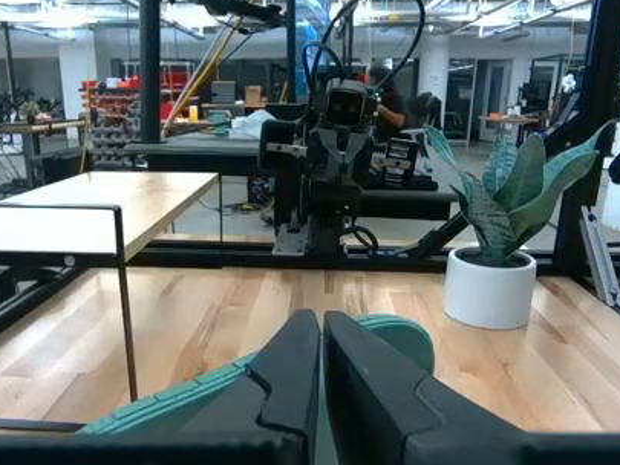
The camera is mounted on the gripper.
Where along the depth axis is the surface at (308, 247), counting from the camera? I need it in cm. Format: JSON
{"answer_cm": 62.6}
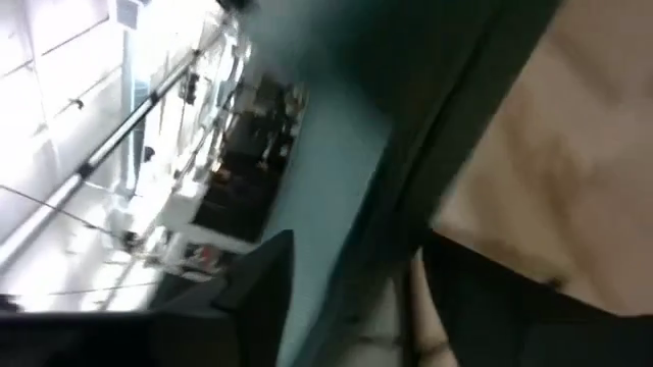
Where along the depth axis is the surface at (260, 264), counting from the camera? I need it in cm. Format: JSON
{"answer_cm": 7.9}
